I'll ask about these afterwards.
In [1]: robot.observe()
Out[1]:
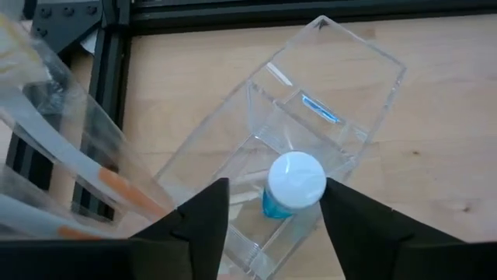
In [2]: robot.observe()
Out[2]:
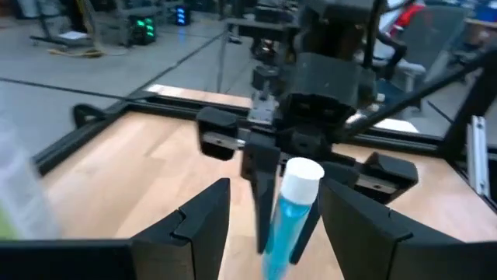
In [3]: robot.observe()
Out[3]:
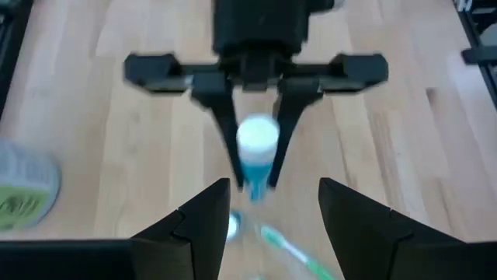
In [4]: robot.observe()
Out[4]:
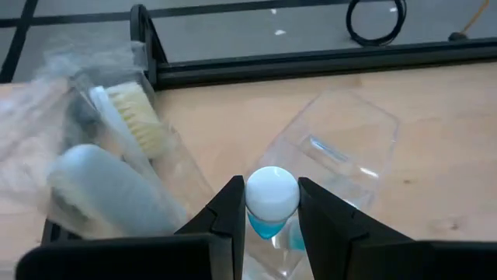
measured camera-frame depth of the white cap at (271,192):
9.6 cm.
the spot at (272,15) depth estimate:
146.5 cm.
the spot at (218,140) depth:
25.0 cm.
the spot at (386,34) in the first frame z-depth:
22.8 cm.
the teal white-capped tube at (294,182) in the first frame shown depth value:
9.2 cm.
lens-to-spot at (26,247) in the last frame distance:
20.9 cm.
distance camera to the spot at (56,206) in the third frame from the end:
33.2 cm.
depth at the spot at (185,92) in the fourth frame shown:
27.2 cm.
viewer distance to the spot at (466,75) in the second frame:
45.9 cm.
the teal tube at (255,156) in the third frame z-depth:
13.4 cm.
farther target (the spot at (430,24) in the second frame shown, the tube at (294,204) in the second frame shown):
The spot at (430,24) in the second frame shown.
